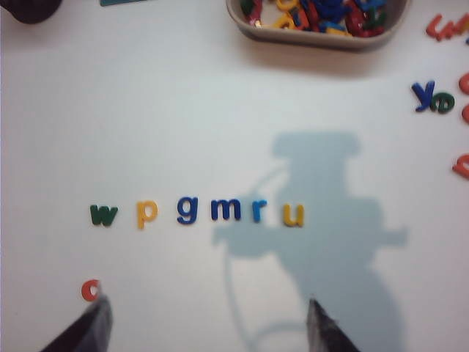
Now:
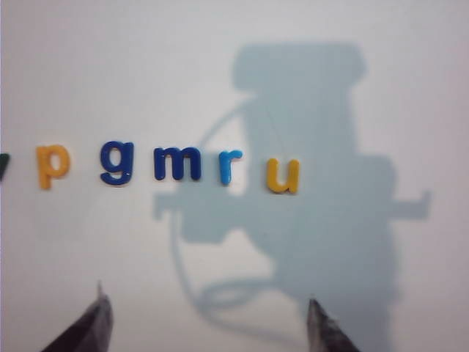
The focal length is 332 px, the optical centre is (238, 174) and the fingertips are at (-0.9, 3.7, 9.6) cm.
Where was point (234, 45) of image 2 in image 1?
[270, 134]
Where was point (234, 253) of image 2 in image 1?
[264, 268]
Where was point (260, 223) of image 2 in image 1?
[280, 246]
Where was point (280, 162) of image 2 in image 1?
[291, 206]
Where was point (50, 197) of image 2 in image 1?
[143, 234]
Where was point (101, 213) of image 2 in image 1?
[175, 243]
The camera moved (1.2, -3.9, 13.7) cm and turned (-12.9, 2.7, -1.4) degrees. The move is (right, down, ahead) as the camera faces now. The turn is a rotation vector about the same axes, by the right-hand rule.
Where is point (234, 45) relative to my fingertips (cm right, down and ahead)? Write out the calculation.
In image 1: (270, 134)
Lens distortion: too large to triangulate
Estimated depth ~ 23.3 cm
Right of the camera = (x - centre x) * depth / focal length = (234 - 238) * 23.3 / 332 = -0.3 cm
Down from the camera = (y - centre y) * depth / focal length = (45 - 174) * 23.3 / 332 = -9.1 cm
From the fingertips = (right, down, depth) - fingertips = (-0.3, -9.1, 23.3) - (-0.9, 3.7, 9.6) = (0.6, -12.8, 13.7) cm
Would closing now pinch that exact spot? no
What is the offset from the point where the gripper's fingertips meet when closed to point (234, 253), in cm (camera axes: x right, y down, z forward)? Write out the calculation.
In image 1: (264, 268)
Lens distortion: small
With the camera's turn undone = (264, 268) rotated by (12.9, -2.7, 1.4) degrees = (246, 191)
Disparity in y = 191 - 253 = -62 px
Pixels from centre = 191 - 174 = 17 px
Depth = (focal length * move down - pixels from centre * move ahead) / disparity = (332 * (-3.9) - 17 * 13.7) / (-62) = (-1294.8 - 232.9) / (-62) = -1527.7 / (-62) = 24.6 cm
Right of the camera = (x - centre x) * depth / focal length = (234 - 238) * 24.6 / 332 = -0.3 cm
Down from the camera = (y - centre y) * depth / focal length = (253 - 174) * 24.6 / 332 = 5.9 cm
From the fingertips = (right, down, depth) - fingertips = (-0.3, 5.9, 24.6) - (-0.9, 3.7, 9.6) = (0.6, 2.2, 15.0) cm
Would closing now pinch that exact spot? no
